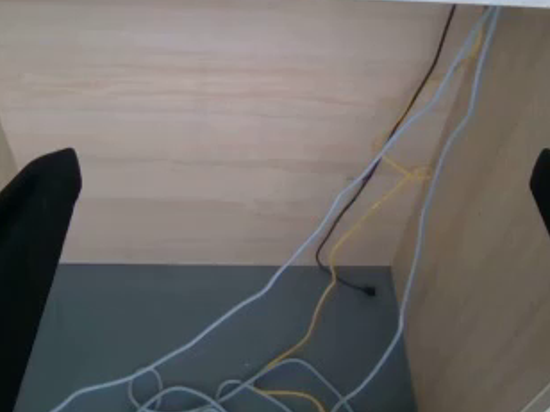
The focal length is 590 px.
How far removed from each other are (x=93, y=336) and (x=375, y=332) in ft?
1.835

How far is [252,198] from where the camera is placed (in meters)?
1.140

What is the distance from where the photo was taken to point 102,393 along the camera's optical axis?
3.602 ft

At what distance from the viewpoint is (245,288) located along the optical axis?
4.071ft

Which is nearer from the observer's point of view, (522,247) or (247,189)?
(522,247)

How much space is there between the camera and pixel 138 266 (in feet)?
4.115

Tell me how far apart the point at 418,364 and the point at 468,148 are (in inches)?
17.32

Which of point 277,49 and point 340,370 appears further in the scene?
point 340,370

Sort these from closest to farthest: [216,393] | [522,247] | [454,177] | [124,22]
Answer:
[522,247], [124,22], [454,177], [216,393]

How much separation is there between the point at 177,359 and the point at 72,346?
205mm

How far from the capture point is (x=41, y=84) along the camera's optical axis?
92.1 centimetres

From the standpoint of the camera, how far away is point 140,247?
1243 millimetres

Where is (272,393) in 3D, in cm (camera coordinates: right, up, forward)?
(-0.6, -35.4, 112.1)

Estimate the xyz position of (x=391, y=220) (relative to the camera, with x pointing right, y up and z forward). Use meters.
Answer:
(0.233, -0.031, 1.189)

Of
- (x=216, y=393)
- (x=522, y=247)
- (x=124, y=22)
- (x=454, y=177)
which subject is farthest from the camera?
(x=216, y=393)

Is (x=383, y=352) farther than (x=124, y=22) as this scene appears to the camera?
Yes

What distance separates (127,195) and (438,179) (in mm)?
570

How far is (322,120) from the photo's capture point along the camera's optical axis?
999mm

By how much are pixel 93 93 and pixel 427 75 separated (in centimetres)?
53.0

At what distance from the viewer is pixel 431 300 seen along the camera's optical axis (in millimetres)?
1055

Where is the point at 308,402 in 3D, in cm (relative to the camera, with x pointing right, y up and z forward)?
(6.1, -36.9, 111.7)

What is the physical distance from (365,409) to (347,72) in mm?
626

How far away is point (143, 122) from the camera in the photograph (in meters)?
0.986
